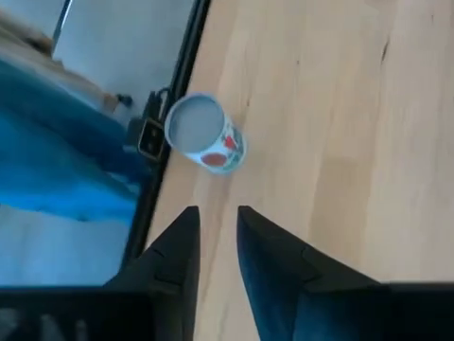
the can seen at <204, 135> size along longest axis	4.1in
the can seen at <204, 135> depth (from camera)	12.1in
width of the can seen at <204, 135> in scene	2.2in
